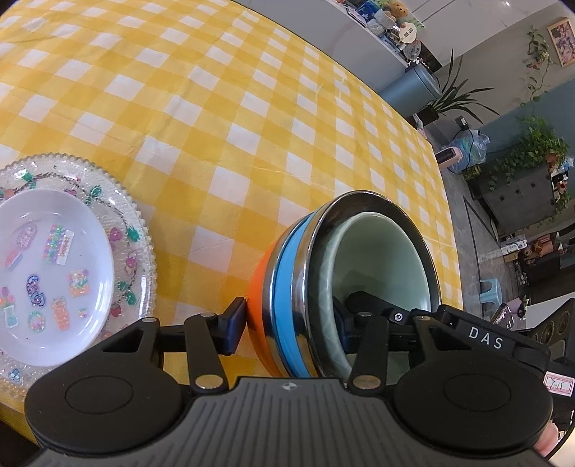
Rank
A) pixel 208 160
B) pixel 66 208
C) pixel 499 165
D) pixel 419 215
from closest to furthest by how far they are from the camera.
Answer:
1. pixel 66 208
2. pixel 208 160
3. pixel 419 215
4. pixel 499 165

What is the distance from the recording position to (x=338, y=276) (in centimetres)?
17.7

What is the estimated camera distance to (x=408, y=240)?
0.522ft

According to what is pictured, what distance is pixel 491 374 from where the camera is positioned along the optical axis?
0.050 meters

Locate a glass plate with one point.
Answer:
(133, 230)

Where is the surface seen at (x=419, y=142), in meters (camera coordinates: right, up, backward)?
(0.298, 0.221, -0.527)

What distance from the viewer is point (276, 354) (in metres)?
0.111

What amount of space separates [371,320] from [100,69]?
289 millimetres

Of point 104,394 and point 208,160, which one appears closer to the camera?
point 104,394

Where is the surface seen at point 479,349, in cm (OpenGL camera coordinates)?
(6.0, -3.5, -6.3)

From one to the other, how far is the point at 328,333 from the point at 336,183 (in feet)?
0.708

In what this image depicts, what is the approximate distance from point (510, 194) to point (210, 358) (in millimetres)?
3097

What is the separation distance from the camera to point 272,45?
324 mm

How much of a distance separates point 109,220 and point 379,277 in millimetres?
179

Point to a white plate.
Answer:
[47, 273]

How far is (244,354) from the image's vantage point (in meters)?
0.176

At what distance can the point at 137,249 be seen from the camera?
141 mm

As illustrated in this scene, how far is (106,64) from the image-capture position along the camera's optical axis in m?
0.169

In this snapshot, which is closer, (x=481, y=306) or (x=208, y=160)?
(x=208, y=160)
